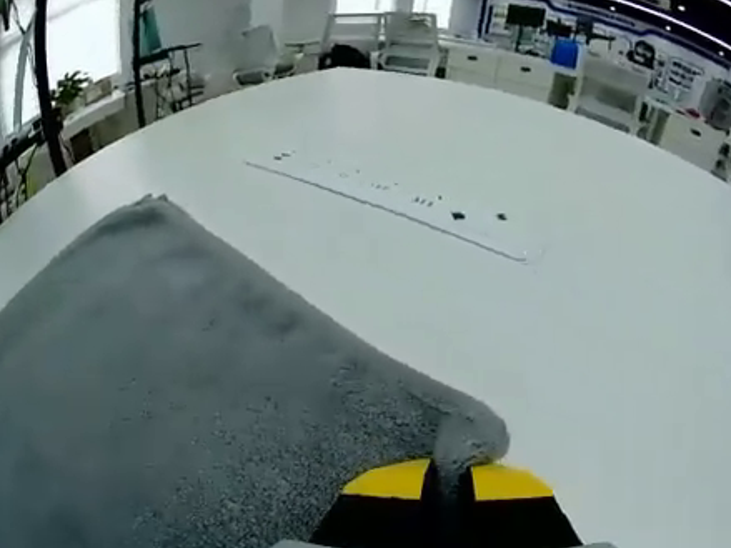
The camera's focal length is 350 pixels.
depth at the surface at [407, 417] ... 4.8 in
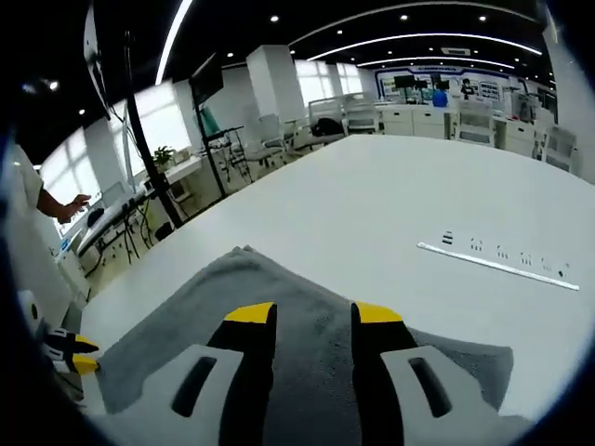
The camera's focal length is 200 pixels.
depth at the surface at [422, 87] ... 149.8 in
